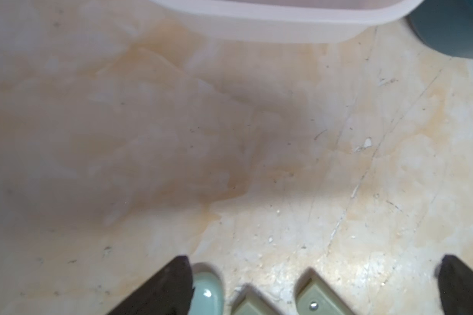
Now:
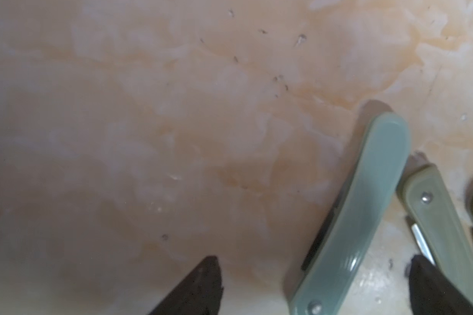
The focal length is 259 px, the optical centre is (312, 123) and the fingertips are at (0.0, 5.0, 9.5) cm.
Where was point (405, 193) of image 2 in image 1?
out of view
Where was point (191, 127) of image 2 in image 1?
out of view
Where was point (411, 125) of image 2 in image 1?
[226, 267]
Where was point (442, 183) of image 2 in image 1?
[263, 303]
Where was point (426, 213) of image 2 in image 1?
out of view
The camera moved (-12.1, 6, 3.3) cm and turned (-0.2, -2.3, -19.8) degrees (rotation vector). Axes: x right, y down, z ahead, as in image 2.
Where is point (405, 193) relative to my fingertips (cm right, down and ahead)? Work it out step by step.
Same point in image 1: out of view, so can't triangulate
Estimated depth ≈ 12.2 cm
Right of the camera ≈ 4.4 cm
Down from the camera ≈ 3.1 cm
From the fingertips = (right, down, depth) - fingertips = (4.4, 3.1, 12.2) - (0.0, 5.0, 9.5) = (4.4, -1.9, 2.7) cm
Between the fingers? no
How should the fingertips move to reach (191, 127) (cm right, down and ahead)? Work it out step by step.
Same point in image 1: out of view, so can't triangulate
Estimated depth ≈ 10.9 cm
Right of the camera = (x - centre x) * depth / focal length = (191 - 312) * 10.9 / 259 = -5.1 cm
Down from the camera = (y - centre y) * depth / focal length = (127 - 123) * 10.9 / 259 = 0.2 cm
From the fingertips = (right, down, depth) - fingertips = (-5.1, 0.2, 10.9) - (0.0, 5.0, 9.5) = (-5.1, -4.8, 1.4) cm
Between the fingers? no
